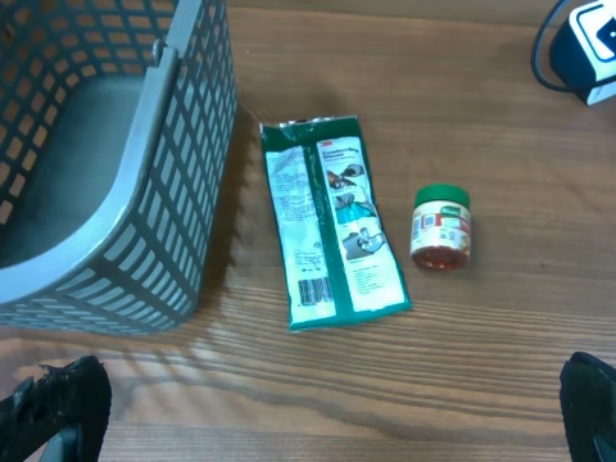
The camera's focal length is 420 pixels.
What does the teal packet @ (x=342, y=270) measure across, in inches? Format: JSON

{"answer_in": 4.9}

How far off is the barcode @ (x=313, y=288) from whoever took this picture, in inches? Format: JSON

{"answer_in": 18.6}

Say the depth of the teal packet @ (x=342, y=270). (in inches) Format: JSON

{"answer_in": 19.1}

